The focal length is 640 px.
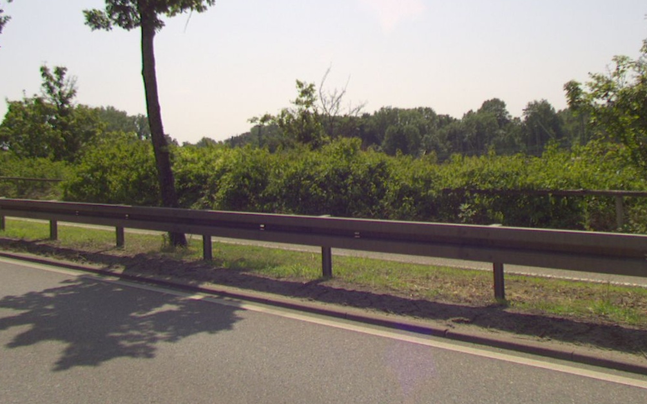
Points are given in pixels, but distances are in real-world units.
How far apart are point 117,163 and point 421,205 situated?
9.22m

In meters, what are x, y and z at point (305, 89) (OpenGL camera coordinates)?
(-0.57, 3.44, -19.96)

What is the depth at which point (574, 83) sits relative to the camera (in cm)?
1112

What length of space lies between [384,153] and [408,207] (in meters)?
2.31

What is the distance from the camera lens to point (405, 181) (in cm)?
1104

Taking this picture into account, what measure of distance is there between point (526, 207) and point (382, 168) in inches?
107

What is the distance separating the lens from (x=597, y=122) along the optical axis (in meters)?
10.8

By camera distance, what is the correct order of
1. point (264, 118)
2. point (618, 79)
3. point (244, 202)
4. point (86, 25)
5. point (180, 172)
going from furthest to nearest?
1. point (264, 118)
2. point (180, 172)
3. point (244, 202)
4. point (618, 79)
5. point (86, 25)

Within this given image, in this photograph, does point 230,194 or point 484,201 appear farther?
point 230,194

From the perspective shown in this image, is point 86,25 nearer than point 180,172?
Yes

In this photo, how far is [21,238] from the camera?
39.1 ft

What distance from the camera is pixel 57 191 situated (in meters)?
19.2

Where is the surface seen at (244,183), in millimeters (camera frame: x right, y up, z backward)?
(-1645, 386, -13344)

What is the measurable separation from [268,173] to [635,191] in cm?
688

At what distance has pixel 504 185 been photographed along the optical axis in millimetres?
9808

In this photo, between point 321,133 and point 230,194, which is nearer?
point 230,194

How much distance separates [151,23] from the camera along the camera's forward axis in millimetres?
9118

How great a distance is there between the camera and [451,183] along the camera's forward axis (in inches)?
409

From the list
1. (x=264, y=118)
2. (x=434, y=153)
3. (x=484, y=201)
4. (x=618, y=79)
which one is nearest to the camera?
(x=484, y=201)

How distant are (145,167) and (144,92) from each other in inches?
255

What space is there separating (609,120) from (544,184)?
2.31 metres

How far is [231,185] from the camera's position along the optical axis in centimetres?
1355

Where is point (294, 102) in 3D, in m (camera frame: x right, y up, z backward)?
(-0.94, 3.05, -20.17)
